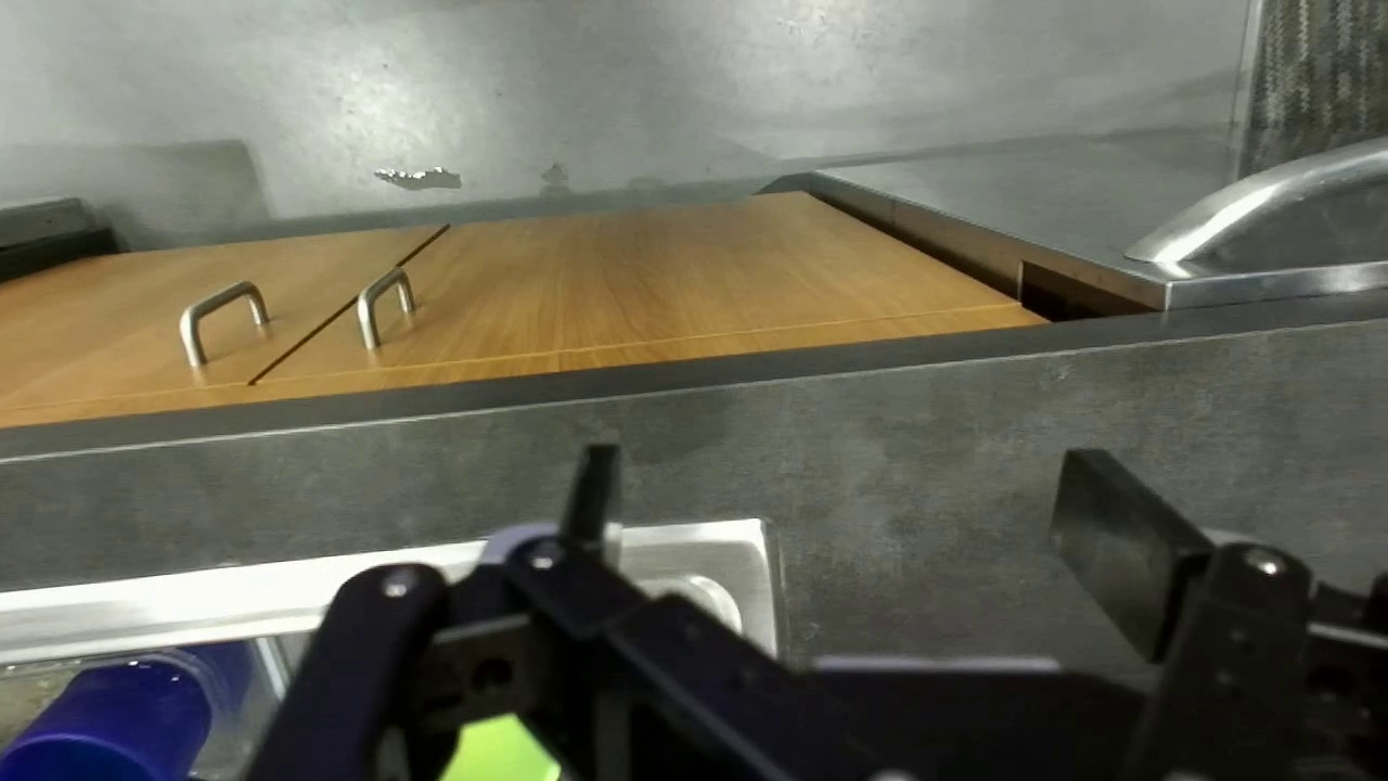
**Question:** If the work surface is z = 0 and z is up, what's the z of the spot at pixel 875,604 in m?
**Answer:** 0.00

